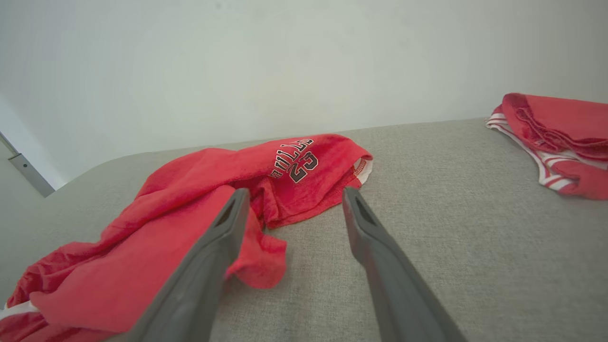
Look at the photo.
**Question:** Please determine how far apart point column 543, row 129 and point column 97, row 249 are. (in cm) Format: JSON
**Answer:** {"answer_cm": 47.3}

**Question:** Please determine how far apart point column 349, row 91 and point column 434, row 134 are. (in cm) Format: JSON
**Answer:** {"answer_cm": 25.6}

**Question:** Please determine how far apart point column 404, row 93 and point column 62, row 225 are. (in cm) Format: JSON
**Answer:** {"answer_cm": 65.1}

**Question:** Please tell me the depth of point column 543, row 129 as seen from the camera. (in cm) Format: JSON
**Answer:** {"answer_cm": 24.3}

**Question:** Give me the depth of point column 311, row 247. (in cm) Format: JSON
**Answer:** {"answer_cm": 20.1}

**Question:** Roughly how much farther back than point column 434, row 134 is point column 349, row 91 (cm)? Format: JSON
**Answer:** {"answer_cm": 19.5}

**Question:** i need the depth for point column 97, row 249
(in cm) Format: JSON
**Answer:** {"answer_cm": 21.3}

